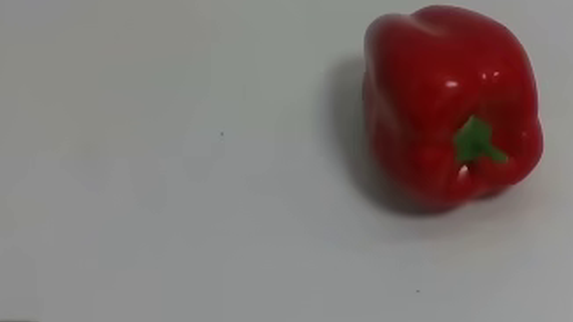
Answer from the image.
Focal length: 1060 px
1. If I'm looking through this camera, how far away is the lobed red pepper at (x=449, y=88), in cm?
41.5 cm
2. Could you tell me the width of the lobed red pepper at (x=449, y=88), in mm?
73 mm
